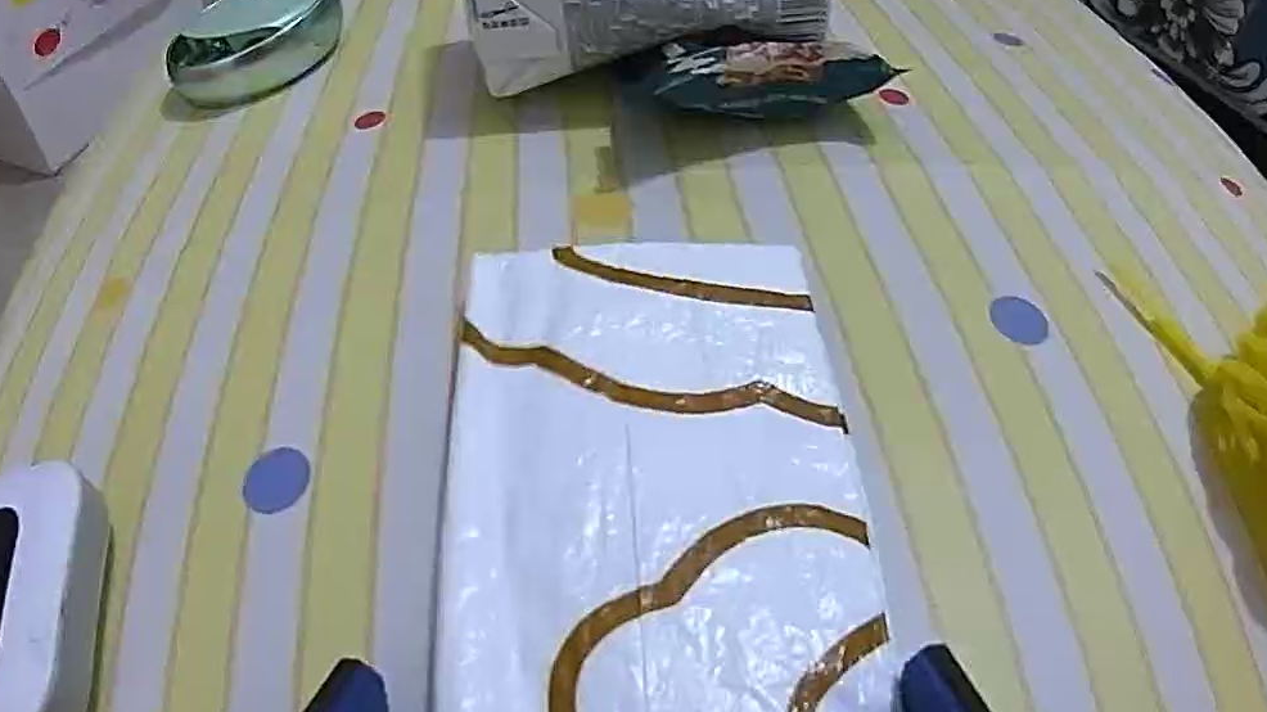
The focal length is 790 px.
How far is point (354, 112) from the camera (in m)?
0.219
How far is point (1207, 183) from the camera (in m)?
0.200
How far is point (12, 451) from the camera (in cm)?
15.2
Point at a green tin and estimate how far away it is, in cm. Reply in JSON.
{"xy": [255, 40], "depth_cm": 22.1}
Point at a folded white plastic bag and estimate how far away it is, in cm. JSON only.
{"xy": [657, 554], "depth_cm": 12.5}
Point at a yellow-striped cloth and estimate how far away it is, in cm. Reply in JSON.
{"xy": [1029, 143], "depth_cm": 20.5}
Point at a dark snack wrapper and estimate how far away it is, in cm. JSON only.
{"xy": [760, 72], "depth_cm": 17.9}
